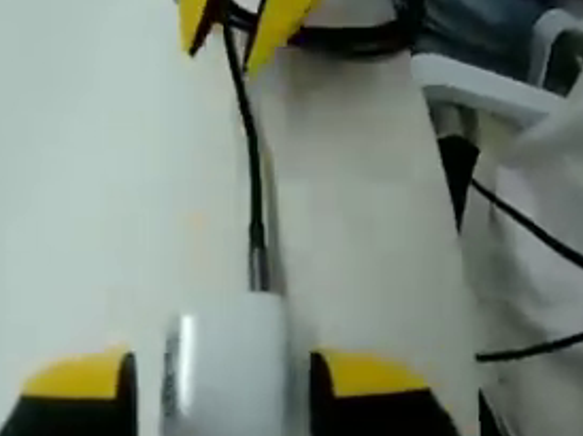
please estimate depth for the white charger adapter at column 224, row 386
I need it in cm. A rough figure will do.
Approx. 11 cm

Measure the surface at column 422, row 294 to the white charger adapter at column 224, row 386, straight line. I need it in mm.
Approx. 95 mm

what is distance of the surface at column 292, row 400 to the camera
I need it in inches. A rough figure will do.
Approx. 6 in

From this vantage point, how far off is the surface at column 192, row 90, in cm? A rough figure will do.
Approx. 22 cm

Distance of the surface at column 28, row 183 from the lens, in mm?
Approx. 178 mm

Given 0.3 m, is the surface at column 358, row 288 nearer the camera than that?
Yes

